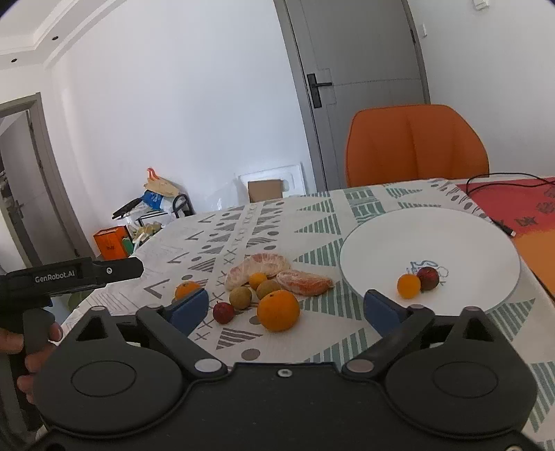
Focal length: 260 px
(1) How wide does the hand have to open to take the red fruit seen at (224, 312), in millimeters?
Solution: ~25mm.
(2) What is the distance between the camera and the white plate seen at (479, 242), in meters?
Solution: ~0.248m.
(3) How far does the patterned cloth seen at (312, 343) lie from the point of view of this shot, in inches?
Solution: ~8.8in.
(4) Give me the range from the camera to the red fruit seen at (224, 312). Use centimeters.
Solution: ~27.0cm.
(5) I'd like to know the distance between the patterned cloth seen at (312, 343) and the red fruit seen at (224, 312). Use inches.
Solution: ~4.1in.
